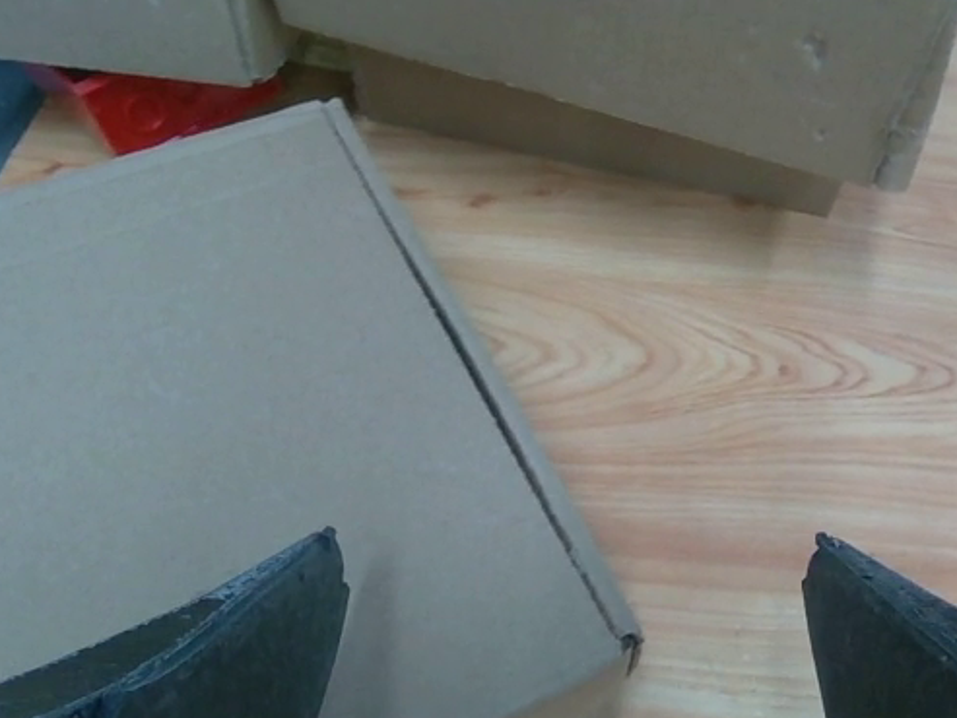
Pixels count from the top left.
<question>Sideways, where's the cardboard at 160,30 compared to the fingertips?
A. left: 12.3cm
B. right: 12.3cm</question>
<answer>A.</answer>
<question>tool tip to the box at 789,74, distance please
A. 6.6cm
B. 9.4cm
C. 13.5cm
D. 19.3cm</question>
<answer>C.</answer>
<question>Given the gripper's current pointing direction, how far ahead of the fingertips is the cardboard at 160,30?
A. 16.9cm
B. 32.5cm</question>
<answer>A.</answer>
